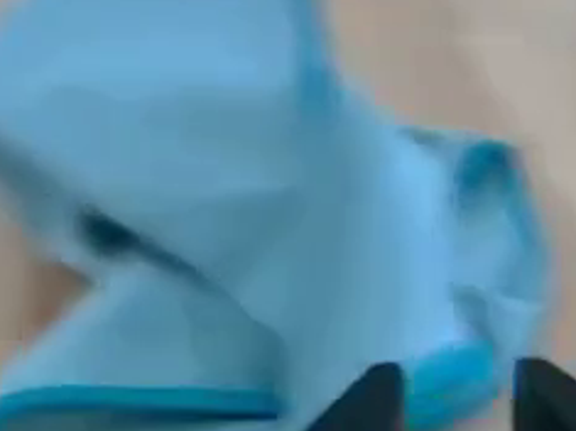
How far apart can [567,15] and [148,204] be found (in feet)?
0.940

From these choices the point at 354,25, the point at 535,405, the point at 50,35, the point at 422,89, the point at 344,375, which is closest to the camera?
the point at 535,405

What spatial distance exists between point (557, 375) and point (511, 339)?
150 millimetres

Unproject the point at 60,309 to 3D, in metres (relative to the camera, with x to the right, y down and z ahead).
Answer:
(-0.070, 0.030, 0.256)

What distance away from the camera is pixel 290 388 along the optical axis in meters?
0.204

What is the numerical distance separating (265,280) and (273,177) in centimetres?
2.8

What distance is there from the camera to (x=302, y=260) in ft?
0.693

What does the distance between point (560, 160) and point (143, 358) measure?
0.197 m

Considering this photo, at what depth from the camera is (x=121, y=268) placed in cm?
23.6

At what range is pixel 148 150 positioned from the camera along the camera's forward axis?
0.749ft

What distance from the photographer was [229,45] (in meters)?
0.226

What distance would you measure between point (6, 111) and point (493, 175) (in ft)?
0.528

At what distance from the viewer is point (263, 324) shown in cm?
21.7

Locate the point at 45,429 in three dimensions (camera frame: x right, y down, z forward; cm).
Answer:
(-5.8, 5.2, 19.8)

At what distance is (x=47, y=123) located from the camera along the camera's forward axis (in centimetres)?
23.3

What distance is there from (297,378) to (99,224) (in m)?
0.084

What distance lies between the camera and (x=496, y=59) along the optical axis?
37.9cm

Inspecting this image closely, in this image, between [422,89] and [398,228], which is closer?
[398,228]

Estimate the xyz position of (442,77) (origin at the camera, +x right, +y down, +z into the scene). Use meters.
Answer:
(0.072, -0.064, 0.365)

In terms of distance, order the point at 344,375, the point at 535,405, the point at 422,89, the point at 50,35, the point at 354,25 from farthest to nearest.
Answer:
the point at 354,25 → the point at 422,89 → the point at 50,35 → the point at 344,375 → the point at 535,405

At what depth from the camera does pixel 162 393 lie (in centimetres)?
20.2

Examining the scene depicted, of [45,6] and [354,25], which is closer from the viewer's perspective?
[45,6]
